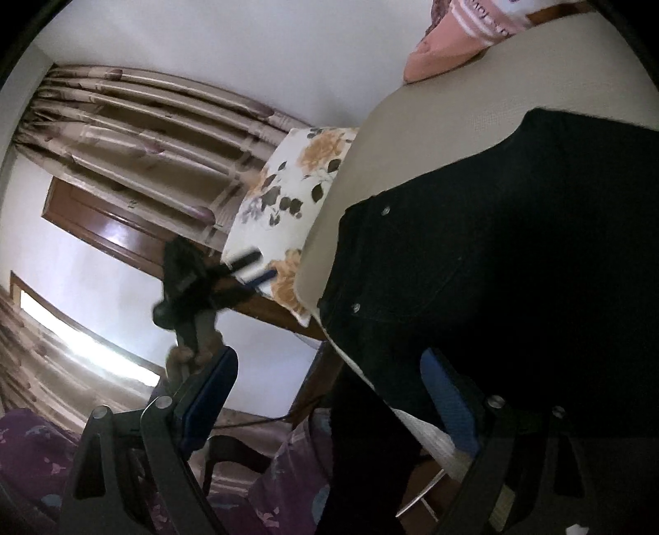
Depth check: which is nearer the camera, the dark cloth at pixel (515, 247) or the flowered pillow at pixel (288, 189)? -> the dark cloth
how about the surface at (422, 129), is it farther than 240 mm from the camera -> yes
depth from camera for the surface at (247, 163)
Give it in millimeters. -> around 1002 mm
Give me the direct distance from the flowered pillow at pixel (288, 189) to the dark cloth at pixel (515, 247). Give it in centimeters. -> around 71.3 cm
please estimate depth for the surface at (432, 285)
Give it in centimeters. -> around 19.2 cm
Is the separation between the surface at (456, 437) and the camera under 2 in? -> no
